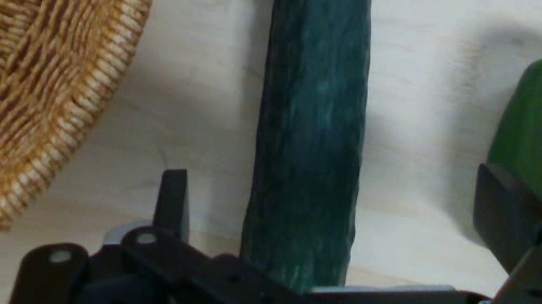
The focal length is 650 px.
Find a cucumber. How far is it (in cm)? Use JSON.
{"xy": [314, 101], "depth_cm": 22.0}
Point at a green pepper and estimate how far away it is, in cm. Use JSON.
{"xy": [536, 134], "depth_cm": 22.2}
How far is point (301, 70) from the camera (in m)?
0.222
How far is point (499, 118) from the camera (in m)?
0.259
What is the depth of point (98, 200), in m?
0.249
